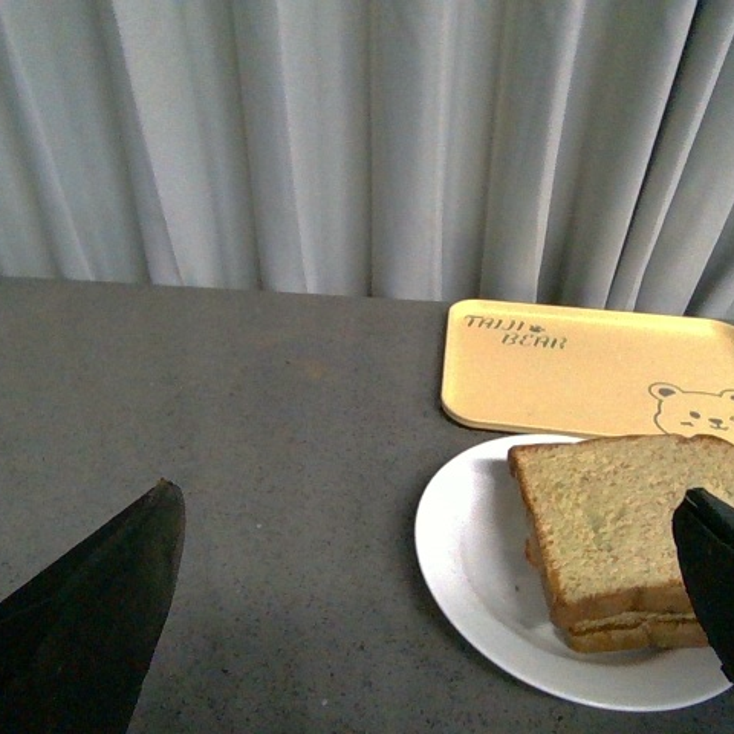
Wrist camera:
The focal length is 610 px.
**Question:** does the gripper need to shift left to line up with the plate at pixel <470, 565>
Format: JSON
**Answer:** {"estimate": false}

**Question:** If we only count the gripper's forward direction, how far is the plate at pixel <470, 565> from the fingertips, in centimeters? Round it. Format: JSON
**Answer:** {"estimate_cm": 19}

